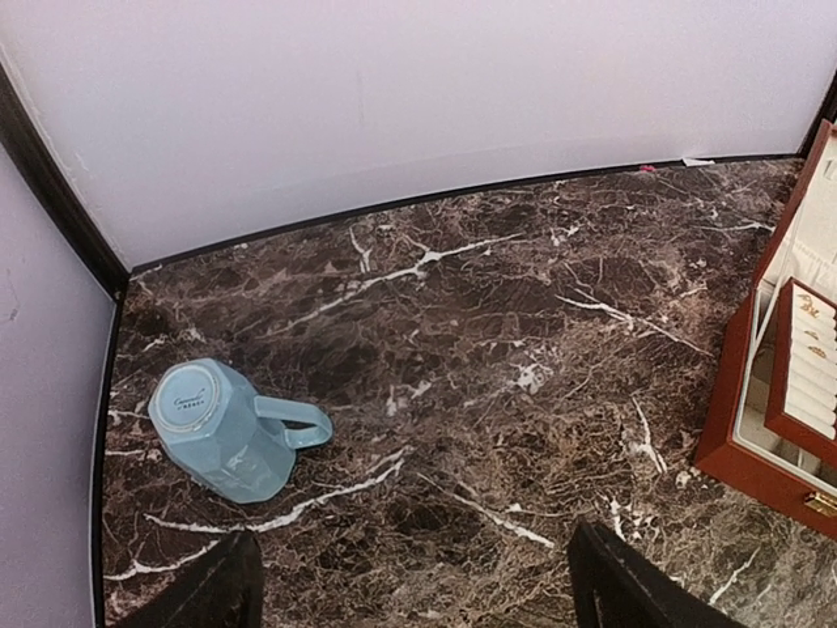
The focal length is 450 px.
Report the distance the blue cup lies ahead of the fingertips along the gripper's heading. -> 5.4 in
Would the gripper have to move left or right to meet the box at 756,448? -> right
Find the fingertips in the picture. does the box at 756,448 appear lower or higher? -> higher
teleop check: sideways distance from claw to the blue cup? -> left by 4.4 in
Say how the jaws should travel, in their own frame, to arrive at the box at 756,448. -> right by 9.9 in / down by 4.0 in / forward by 5.0 in
